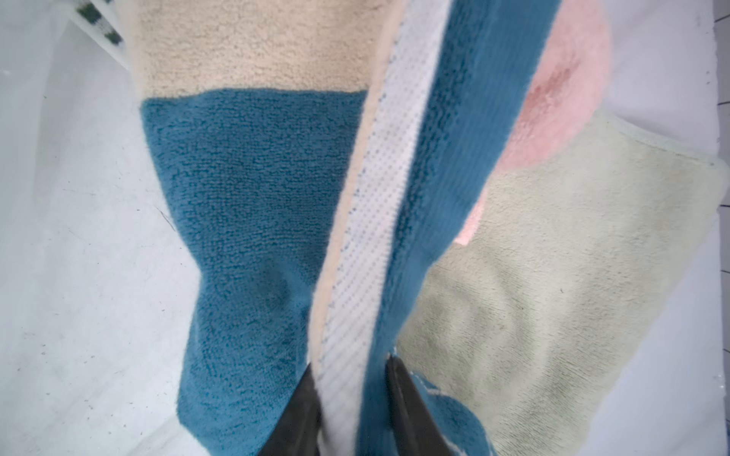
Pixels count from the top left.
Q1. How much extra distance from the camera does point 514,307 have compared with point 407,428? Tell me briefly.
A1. Relative to the camera, point 514,307 is deeper than point 407,428 by 111 mm.

